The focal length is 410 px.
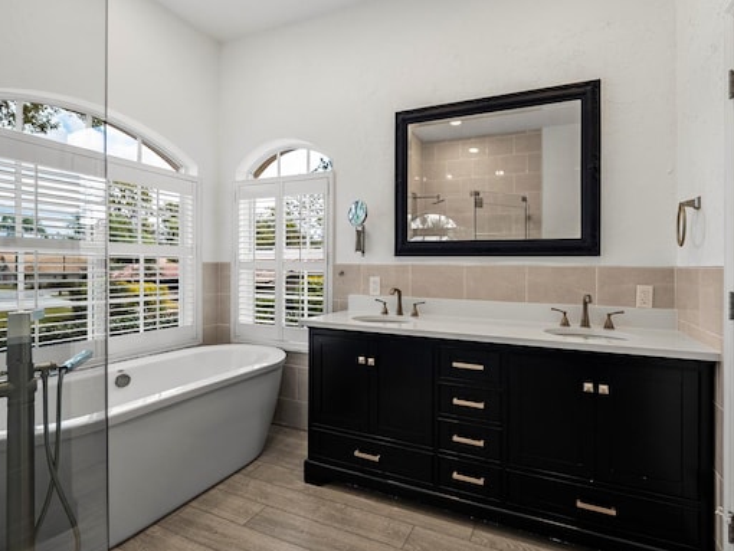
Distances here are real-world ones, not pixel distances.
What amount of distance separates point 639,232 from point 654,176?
0.31 meters

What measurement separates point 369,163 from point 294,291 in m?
1.15

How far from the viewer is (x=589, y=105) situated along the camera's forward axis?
214cm

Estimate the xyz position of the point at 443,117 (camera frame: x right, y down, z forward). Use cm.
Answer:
(51, -103, 257)

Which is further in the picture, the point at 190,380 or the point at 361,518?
the point at 190,380

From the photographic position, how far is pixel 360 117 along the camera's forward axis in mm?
2898

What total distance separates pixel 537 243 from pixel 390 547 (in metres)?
1.72

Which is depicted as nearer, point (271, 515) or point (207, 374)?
point (271, 515)

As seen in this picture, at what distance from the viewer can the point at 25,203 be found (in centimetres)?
114

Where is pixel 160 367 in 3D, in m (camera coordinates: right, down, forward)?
(-1.44, 0.64, 3.02)

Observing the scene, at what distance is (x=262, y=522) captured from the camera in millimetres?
2104

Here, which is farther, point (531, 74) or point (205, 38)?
point (205, 38)

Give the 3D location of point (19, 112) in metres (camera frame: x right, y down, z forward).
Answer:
(-0.93, -0.44, 1.17)

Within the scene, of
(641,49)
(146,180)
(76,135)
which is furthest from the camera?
(146,180)

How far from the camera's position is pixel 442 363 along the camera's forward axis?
6.73ft

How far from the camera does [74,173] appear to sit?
1.27 metres

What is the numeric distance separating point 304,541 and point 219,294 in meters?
2.22

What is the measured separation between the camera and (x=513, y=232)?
2.38 meters

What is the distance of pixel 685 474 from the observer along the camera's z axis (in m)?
1.54

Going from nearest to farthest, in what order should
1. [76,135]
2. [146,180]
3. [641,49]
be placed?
[76,135] → [641,49] → [146,180]

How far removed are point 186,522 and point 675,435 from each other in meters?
2.29

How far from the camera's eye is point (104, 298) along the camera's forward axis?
1447 mm

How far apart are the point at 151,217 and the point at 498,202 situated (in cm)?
252
